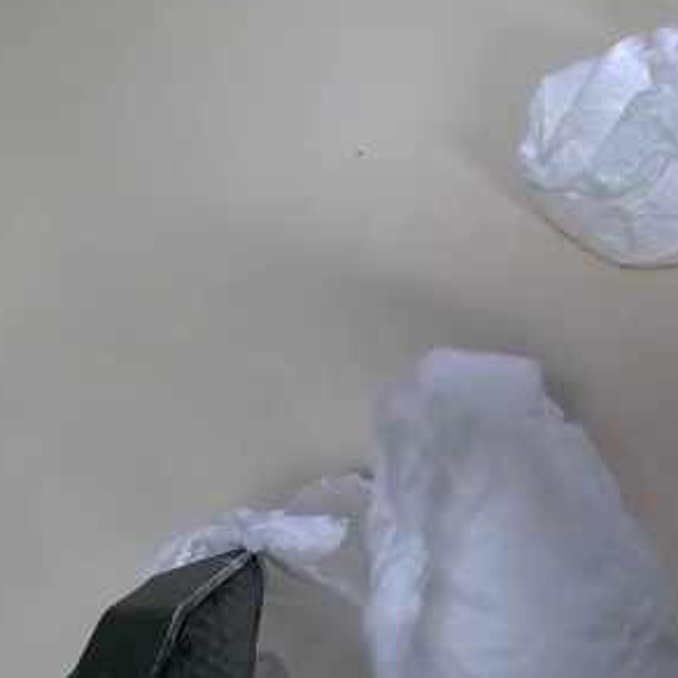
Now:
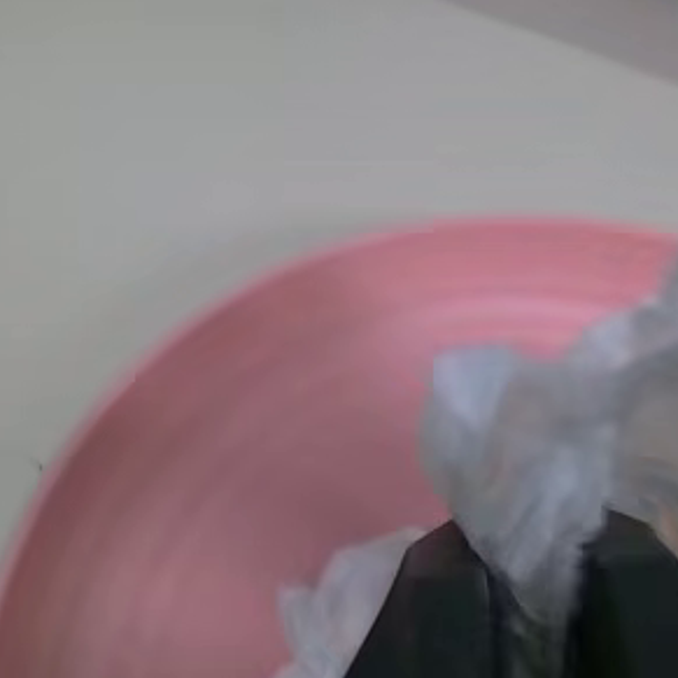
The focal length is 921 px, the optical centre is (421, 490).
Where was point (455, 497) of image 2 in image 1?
moved
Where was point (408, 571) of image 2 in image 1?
on the gripper
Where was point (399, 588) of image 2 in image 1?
on the gripper
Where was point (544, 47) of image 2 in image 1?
out of view
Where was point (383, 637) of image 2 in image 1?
on the gripper
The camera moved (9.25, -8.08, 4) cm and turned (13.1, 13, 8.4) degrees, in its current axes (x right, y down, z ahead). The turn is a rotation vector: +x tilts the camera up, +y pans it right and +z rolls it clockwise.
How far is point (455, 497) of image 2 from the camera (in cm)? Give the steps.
Same point in image 1: it moved, so can't triangulate
Depth ≈ 8.3 cm
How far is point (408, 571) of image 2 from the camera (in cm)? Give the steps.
Same point in image 1: it moves with the camera, so can't triangulate
Depth ≈ 7.6 cm
